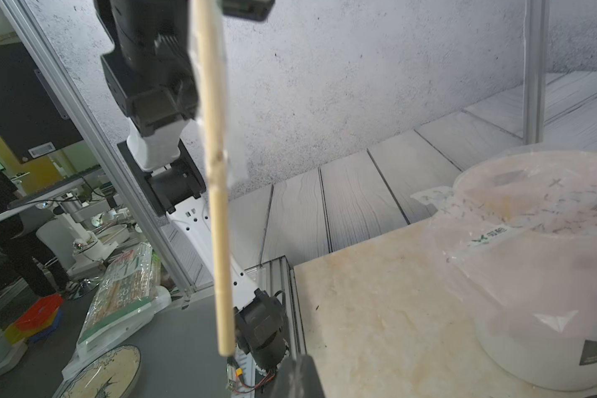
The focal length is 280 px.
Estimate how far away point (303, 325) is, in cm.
57.5
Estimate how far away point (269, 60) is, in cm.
60.6
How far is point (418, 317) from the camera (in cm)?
50.8
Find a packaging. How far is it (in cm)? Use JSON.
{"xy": [565, 241], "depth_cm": 25.7}
